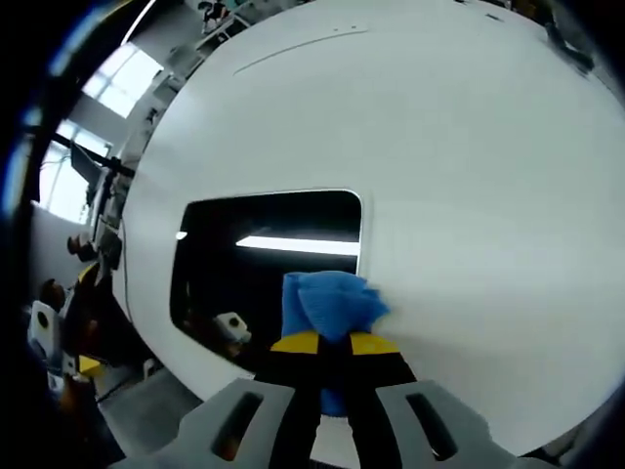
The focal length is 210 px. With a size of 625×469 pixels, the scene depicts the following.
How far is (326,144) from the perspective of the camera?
0.172 metres

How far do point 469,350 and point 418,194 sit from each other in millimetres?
117

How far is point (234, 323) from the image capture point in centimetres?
15.9

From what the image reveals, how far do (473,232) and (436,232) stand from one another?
2.9 centimetres

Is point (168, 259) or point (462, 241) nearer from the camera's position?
point (462, 241)

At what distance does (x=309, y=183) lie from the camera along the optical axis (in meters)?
0.168

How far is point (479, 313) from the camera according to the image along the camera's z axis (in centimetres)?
10.2

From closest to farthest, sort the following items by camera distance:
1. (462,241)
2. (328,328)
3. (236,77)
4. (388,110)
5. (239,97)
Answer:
(328,328), (462,241), (388,110), (239,97), (236,77)

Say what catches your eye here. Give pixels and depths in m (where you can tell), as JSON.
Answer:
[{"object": "dark rectangular mirror", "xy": [264, 254]}, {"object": "blue cleaning cloth", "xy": [327, 303], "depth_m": 0.099}]

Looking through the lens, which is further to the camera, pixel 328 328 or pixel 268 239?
pixel 268 239

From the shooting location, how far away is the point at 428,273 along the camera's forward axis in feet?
0.399

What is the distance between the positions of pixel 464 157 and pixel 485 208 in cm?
4.4

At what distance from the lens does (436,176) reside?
13.2 cm

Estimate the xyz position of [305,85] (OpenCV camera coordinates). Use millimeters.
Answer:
(-25, -193, 207)

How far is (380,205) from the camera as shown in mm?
143

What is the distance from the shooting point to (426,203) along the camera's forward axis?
13.1 centimetres

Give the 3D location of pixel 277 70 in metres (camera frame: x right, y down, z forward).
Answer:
(-0.076, -0.271, 0.245)

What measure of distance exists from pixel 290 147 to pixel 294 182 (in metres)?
0.043
